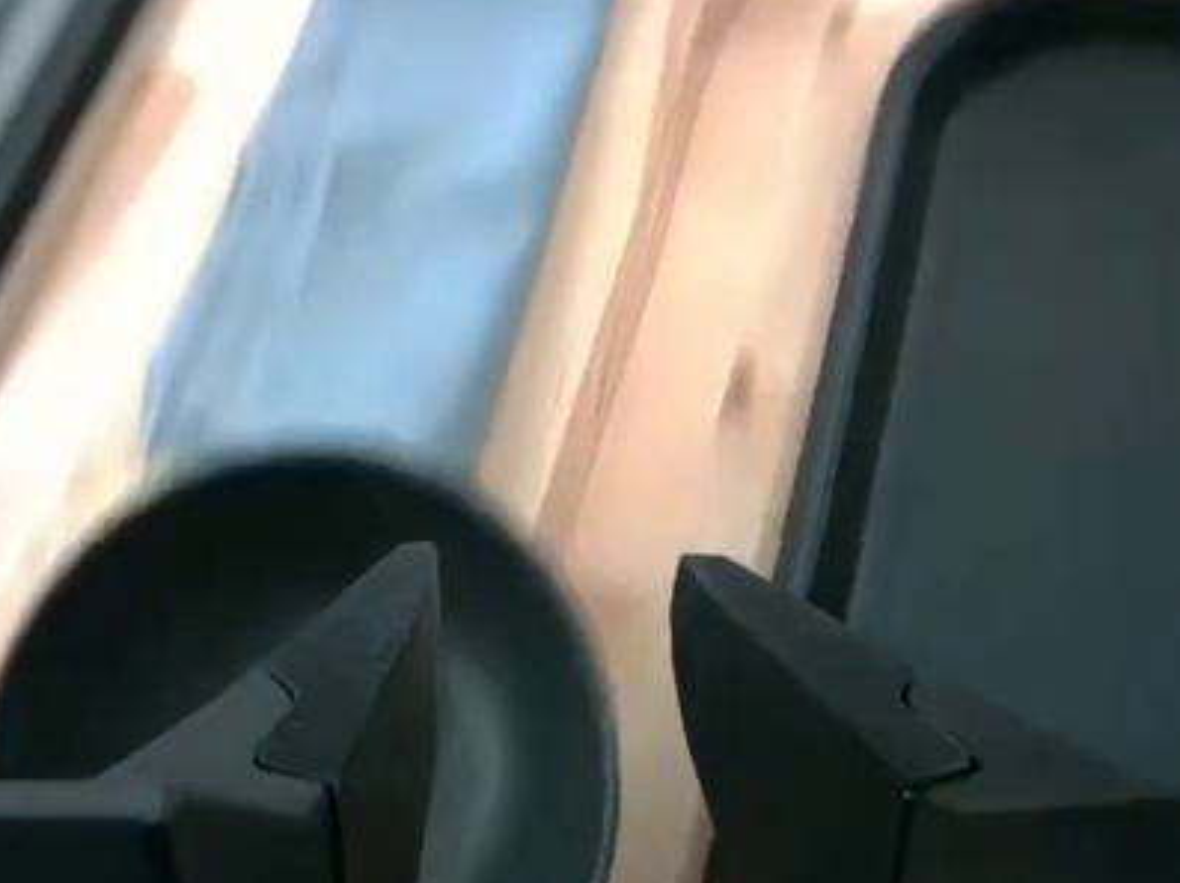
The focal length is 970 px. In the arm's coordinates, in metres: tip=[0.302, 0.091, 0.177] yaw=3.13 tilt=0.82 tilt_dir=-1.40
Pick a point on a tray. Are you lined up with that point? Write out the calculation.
Tray: pixel (1104, 497)
Going straight down, the gripper lands at: (638, 773)
Offset right in the image ~ 0.146 m
Offset up in the image ~ 0.074 m
Image right, in the arm's axes = (cos(yaw), sin(yaw)) = (cos(3.13), sin(3.13)) = (-1.000, 0.012)
Image up, in the arm's axes = (-sin(yaw), cos(yaw)) = (-0.012, -1.000)
Move = offset right * image right + offset up * image up = 0.146 * (-1.000, 0.012) + 0.074 * (-0.012, -1.000) = (-0.147, -0.072) m
New position = tip + move = (0.302, 0.091) + (-0.147, -0.072) = (0.155, 0.019) m
Length of the move = sqrt((-0.147)**2 + (-0.072)**2) = 0.164 m
Lined up (within 0.02 m)? 0.164 >= 0.02, so no
